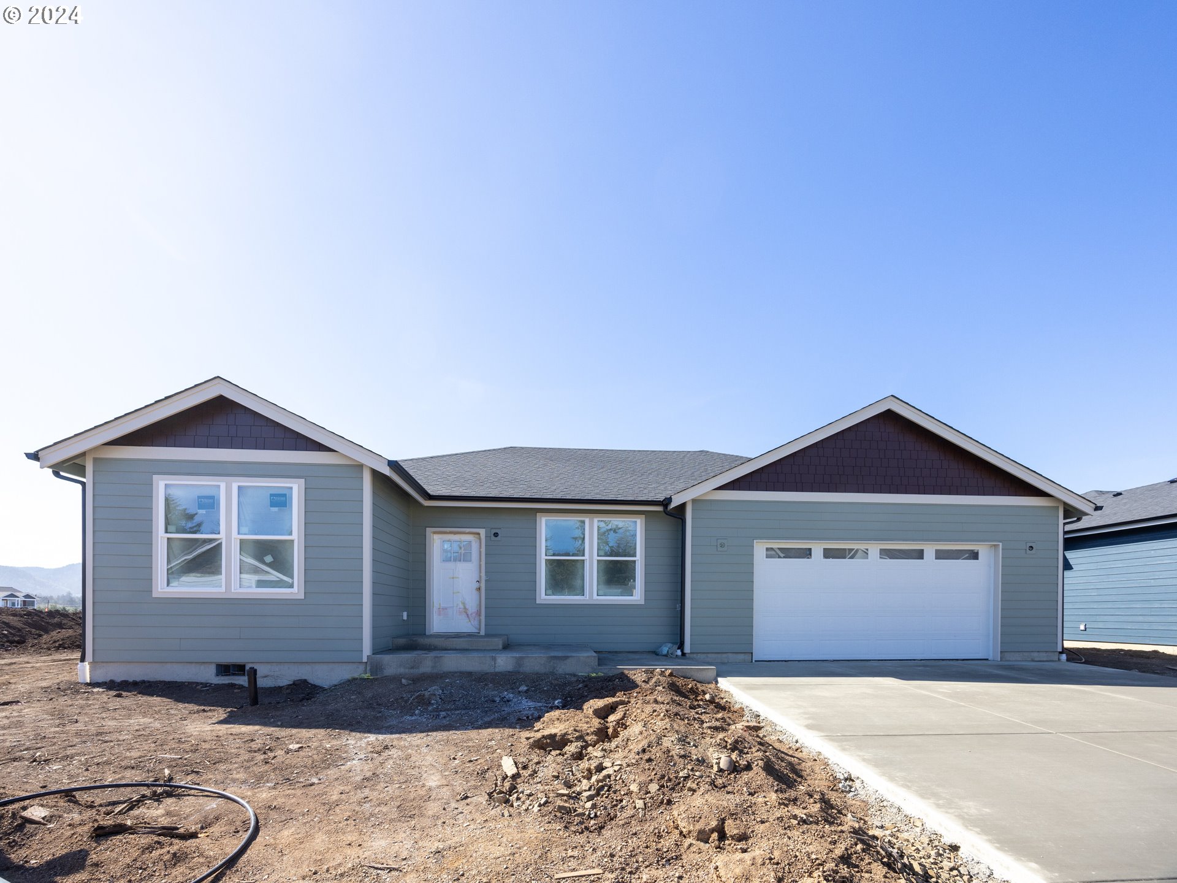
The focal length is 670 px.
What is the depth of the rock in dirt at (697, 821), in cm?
407.0
